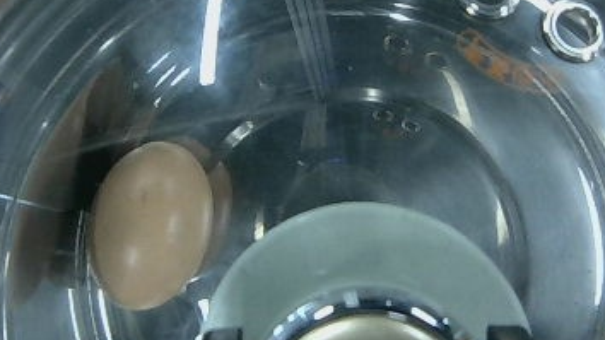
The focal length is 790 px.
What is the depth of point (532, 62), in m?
0.227
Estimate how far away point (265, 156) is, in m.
0.267
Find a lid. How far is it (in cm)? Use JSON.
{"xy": [443, 41], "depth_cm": 23.4}
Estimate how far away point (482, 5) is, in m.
0.221
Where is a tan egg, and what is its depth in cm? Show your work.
Pixel: (154, 200)
Edges: (138, 307), (164, 142)
Size in the image = sqrt((164 - 138)^2 + (307 - 142)^2) = 167 px
True size: about 5.4 cm
Distance = focal length * true size / size in the image = 790 * 5.4 / 167 = 25.5 cm
